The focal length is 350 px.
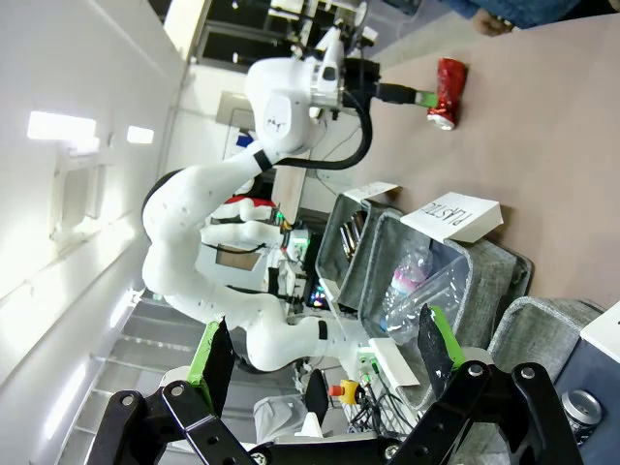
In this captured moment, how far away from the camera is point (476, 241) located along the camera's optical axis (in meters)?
0.398

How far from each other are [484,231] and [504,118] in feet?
0.553

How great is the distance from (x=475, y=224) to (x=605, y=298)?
0.616 ft

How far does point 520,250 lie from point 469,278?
0.093 metres

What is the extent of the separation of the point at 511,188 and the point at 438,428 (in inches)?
16.11

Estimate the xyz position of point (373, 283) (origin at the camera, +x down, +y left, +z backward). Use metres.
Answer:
(0.072, -0.126, -0.617)

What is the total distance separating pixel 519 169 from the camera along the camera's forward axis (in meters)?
0.376

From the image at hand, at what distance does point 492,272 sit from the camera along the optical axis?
33.6 centimetres

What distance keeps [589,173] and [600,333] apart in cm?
20.5

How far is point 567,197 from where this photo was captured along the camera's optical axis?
0.954 ft

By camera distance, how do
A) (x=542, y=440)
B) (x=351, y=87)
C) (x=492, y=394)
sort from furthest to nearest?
(x=351, y=87) > (x=492, y=394) > (x=542, y=440)

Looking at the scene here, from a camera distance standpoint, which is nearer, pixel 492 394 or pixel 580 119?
pixel 492 394

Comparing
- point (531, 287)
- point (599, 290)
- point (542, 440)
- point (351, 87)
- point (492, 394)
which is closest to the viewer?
point (542, 440)

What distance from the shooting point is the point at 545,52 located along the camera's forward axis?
316 millimetres

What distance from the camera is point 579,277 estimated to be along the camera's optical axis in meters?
0.263

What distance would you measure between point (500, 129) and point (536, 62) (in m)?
0.113

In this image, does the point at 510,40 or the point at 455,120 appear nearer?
the point at 510,40

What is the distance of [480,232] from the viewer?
391 millimetres

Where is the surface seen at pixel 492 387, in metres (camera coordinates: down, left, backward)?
(0.044, -0.058, -0.091)

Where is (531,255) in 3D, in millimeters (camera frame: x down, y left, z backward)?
(14, -258, -341)

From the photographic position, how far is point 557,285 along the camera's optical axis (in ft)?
0.957

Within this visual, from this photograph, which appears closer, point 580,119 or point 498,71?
point 580,119

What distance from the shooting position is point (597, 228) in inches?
9.63
